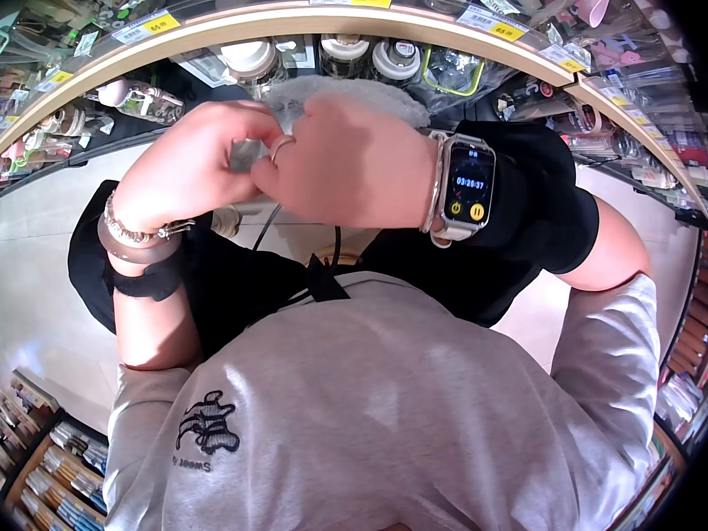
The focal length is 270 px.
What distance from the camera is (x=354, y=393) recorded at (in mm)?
155

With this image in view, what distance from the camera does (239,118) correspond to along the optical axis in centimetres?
13.7

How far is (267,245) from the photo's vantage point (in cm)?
67.1

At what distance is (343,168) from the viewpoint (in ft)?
0.42

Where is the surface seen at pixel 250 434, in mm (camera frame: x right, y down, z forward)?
(-58, 101, 129)

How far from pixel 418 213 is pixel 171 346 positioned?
0.753ft

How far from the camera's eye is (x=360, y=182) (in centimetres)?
13.0

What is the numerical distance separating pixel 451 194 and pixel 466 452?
0.448ft

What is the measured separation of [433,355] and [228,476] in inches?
5.67

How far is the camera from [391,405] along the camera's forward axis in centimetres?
15.2

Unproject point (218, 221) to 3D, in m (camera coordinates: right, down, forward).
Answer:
(-0.320, -0.103, 0.582)

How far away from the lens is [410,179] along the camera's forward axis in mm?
130

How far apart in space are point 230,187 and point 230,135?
0.109 ft

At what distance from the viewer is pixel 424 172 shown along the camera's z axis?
129 mm

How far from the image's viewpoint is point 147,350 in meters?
0.17

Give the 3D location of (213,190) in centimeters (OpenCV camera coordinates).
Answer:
(-8.2, -4.4, 14.0)
